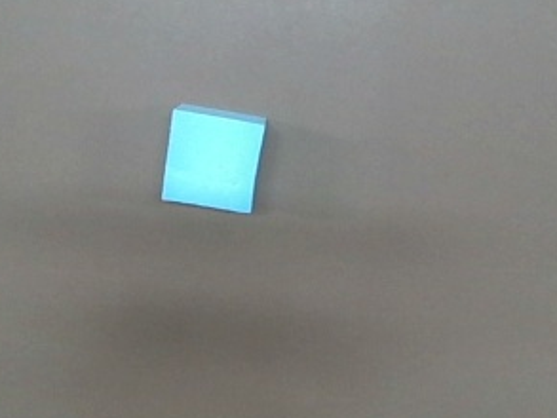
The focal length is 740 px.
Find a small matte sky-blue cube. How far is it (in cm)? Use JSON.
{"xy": [213, 156], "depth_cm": 47.8}
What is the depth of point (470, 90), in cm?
53.1
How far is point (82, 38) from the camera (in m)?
0.527
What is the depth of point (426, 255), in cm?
55.2
